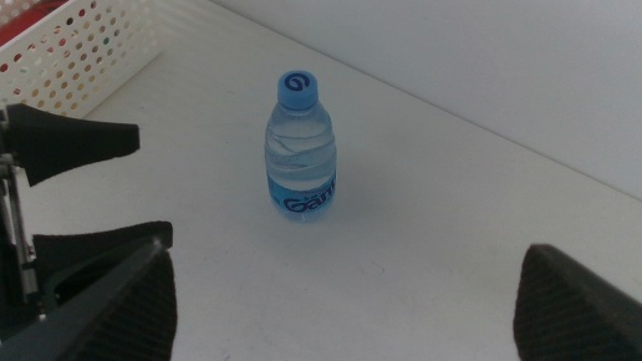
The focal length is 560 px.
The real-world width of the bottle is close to 6 cm.
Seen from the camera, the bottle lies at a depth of 46 cm.
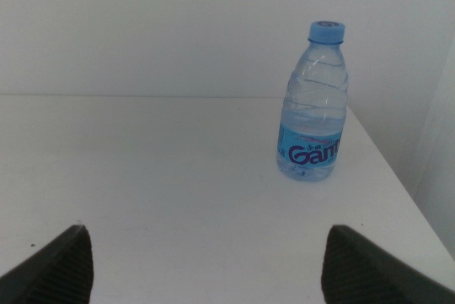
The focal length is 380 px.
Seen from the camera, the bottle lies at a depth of 39 cm.
